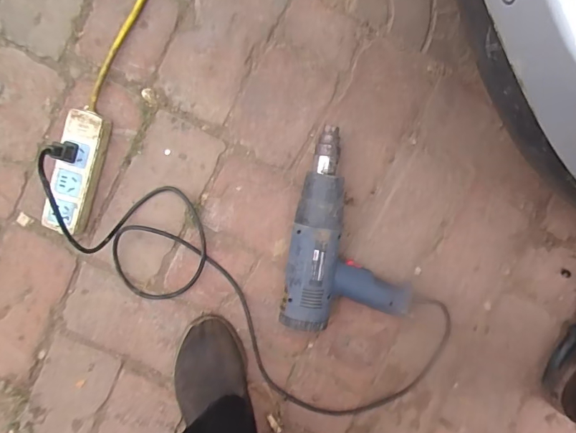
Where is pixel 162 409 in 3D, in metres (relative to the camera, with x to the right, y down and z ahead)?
(-0.194, 0.297, 0.657)

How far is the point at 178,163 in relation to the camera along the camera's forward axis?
62.2 cm

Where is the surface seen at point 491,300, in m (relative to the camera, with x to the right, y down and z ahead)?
(0.319, 0.131, 0.667)

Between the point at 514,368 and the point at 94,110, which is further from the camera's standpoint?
the point at 514,368

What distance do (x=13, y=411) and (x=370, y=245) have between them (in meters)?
0.60

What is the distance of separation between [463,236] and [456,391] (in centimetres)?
24.9

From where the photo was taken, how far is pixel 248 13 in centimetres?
59.6

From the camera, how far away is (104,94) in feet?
2.00

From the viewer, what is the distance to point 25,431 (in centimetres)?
65.0

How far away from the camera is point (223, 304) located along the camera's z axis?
653 millimetres

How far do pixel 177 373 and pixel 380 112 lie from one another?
1.592ft

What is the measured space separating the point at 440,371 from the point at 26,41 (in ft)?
2.61

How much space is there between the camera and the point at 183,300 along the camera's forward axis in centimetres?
64.5

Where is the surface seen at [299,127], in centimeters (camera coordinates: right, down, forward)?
(1.7, -12.9, 62.4)

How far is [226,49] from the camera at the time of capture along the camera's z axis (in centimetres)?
60.3

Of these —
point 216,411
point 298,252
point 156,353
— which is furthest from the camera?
point 156,353

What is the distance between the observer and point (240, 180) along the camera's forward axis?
629 millimetres

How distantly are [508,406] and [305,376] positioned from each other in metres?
0.33

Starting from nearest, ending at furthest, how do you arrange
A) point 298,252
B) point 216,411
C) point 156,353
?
point 216,411, point 298,252, point 156,353

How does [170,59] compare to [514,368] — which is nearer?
[170,59]

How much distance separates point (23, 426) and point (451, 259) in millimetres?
702

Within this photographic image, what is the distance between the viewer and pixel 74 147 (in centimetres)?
58.7

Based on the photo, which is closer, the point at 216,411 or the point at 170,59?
the point at 216,411
